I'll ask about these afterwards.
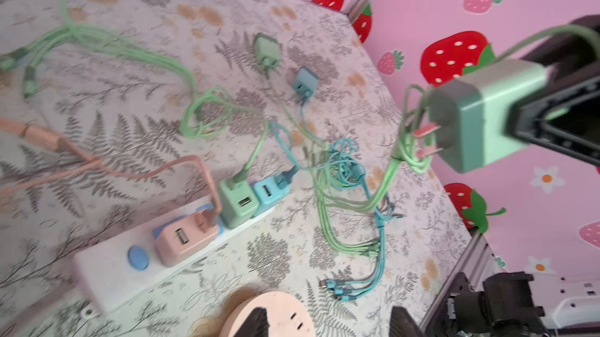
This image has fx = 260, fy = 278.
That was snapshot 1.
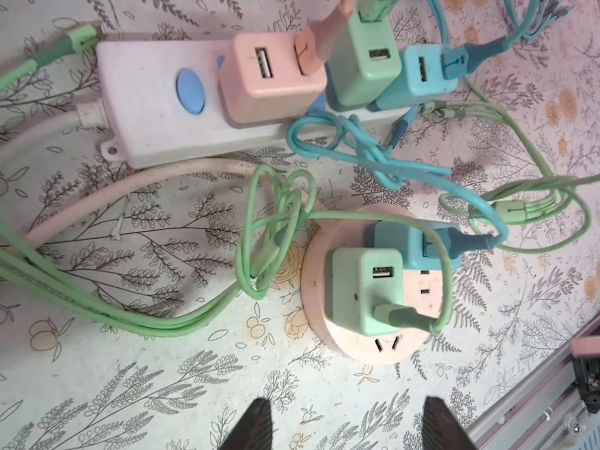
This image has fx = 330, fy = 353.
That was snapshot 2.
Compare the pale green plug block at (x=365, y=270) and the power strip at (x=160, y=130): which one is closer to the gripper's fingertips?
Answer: The pale green plug block
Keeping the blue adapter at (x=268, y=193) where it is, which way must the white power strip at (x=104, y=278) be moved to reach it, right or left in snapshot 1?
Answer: Right
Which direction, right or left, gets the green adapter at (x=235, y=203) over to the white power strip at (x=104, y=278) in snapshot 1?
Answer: Left
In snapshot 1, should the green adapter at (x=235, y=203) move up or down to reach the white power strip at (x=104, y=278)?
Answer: Down
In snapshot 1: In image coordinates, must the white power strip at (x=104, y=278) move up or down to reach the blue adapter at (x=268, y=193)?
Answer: Up
